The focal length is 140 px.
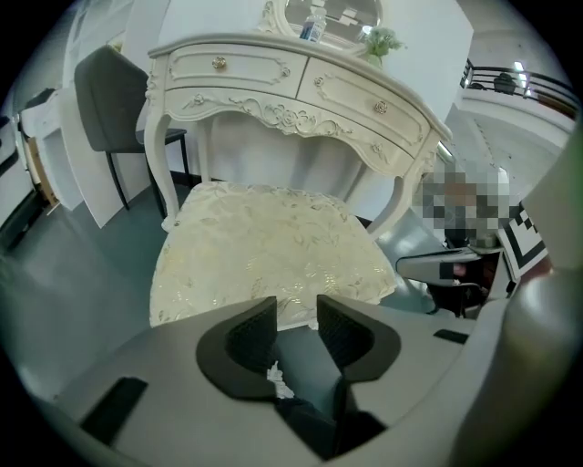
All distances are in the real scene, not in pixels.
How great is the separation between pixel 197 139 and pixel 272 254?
2.742 feet

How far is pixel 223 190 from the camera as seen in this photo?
0.21 m

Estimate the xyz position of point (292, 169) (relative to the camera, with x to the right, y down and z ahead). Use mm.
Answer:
(-4, -380, 797)

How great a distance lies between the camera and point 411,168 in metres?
0.35

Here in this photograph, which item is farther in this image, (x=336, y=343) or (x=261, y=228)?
(x=261, y=228)

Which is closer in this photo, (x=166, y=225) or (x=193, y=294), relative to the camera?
(x=193, y=294)

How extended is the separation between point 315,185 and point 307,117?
590mm

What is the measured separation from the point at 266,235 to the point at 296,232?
42 mm

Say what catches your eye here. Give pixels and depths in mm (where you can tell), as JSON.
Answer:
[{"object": "dressing table", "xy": [291, 90]}, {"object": "grey chair", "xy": [115, 90]}, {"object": "stool", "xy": [264, 251], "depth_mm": 153}]

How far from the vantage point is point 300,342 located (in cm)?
42.6

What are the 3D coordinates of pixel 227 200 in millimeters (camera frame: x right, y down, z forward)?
(-98, -46, 189)

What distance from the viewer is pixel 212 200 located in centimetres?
18.9

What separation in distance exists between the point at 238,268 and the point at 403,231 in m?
1.87

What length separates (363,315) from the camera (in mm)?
74

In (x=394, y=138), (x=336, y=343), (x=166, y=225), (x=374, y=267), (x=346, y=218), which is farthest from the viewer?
(x=166, y=225)

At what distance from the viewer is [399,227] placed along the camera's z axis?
1420mm

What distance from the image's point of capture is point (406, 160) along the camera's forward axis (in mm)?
322

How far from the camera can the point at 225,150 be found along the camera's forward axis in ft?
2.31
